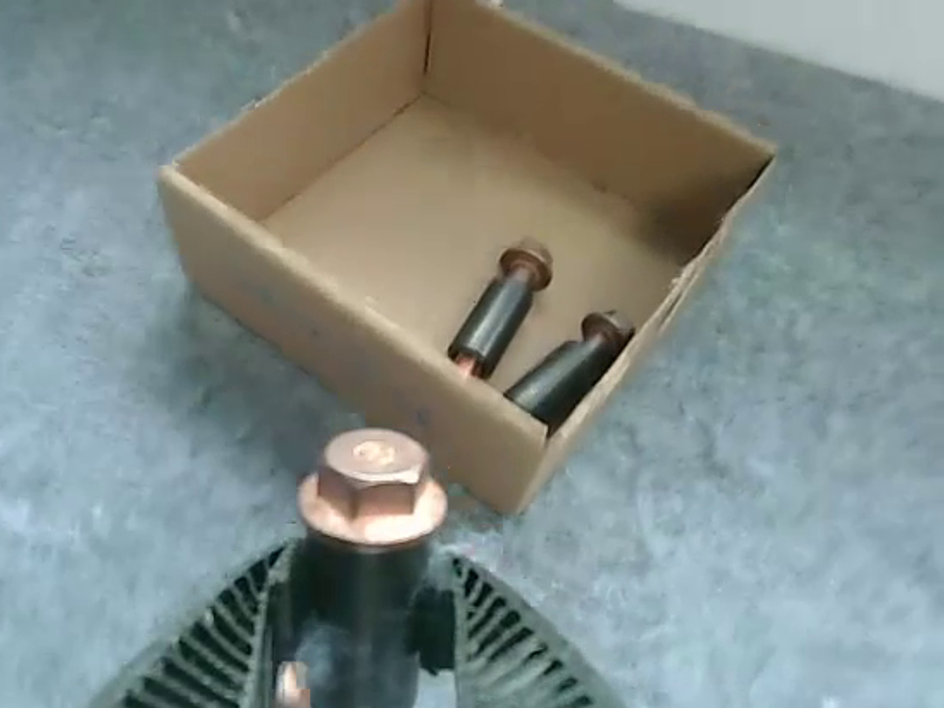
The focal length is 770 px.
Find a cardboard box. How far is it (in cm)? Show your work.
Location: (348, 216)
Endpoints: (316, 376), (567, 45)
Span in pixels = √((567 - 316)² + (376 - 45)²) = 415 px
Real span ≈ 16.2 cm
Distance = focal length × real span / span in pixels = 770 × 16.2 / 415 = 30.1 cm
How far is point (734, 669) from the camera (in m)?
0.233
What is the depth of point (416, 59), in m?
0.336
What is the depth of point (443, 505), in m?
0.113
